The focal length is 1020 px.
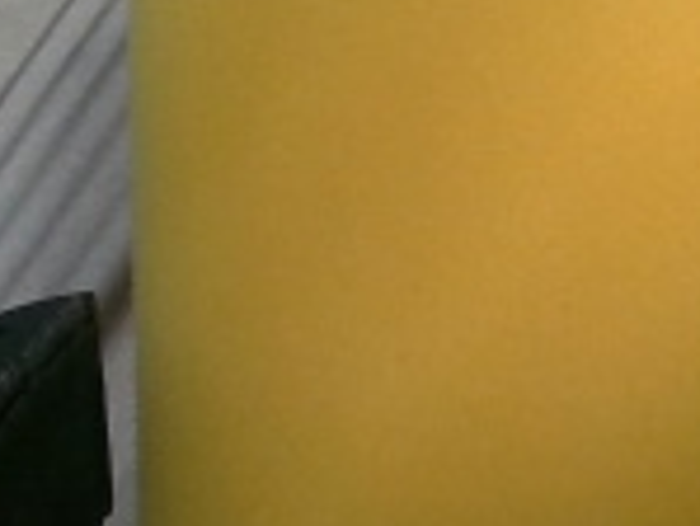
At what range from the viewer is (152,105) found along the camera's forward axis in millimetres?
85

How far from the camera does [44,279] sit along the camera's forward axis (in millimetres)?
123

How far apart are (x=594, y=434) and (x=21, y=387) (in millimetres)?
45

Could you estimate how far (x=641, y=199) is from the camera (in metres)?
0.079

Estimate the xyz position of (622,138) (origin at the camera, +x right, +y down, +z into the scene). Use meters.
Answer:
(0.025, -0.011, 0.092)

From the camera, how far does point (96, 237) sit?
12.2cm

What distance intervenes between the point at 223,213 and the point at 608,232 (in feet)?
0.101

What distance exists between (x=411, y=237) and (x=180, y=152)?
2.0cm

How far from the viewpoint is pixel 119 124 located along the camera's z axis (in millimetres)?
123

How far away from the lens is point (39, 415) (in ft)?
0.268

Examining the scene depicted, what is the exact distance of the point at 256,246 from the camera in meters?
0.083

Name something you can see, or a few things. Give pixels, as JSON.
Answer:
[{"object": "yellow sponge", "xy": [523, 354]}]

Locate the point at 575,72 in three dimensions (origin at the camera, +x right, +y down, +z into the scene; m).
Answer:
(0.021, -0.018, 0.094)

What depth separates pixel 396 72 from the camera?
96 millimetres
